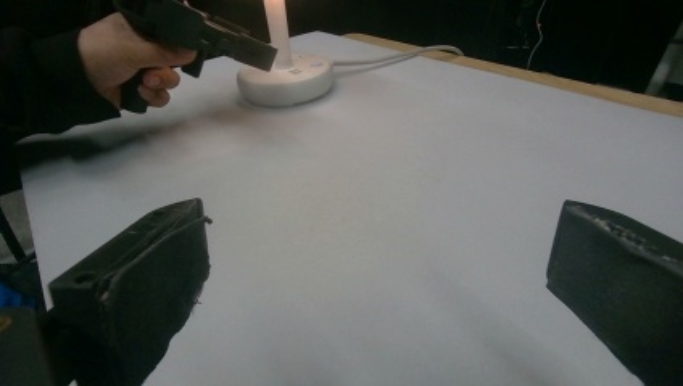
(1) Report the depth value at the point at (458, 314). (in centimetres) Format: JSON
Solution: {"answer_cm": 18.2}
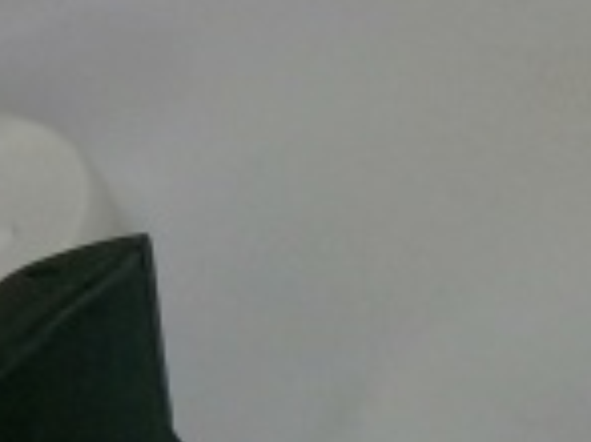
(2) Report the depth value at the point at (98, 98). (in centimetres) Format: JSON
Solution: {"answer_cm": 32.4}
